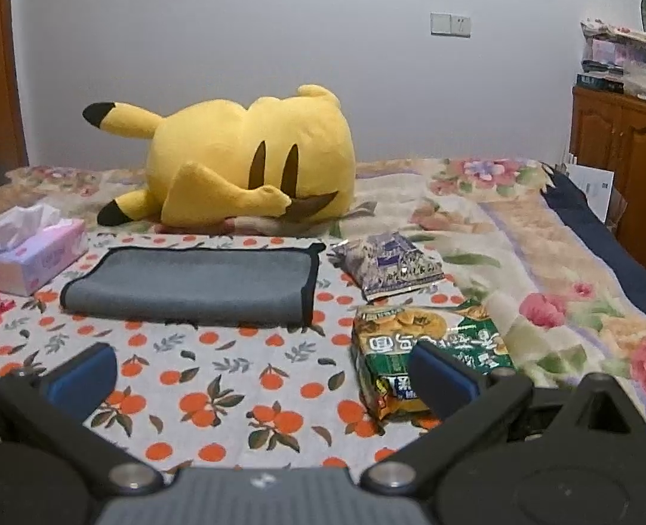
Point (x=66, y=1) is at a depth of 1485 millimeters.
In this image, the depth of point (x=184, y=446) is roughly 310 millimeters.
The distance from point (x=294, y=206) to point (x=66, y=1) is 1700 millimeters.
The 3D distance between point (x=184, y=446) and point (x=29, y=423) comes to 277 millimeters.
